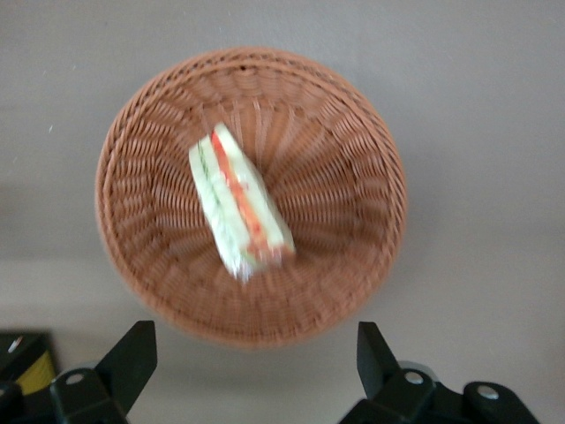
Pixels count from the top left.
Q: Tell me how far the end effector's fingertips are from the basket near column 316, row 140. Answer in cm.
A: 22.7 centimeters
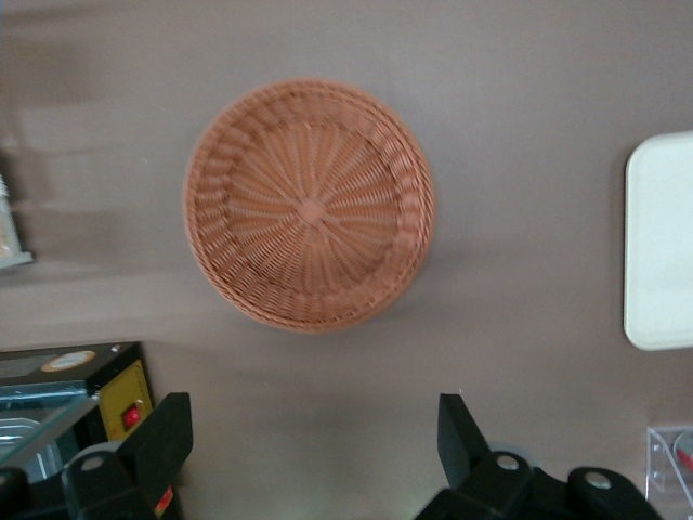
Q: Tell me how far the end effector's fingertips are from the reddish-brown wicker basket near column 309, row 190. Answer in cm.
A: 39.7 centimeters
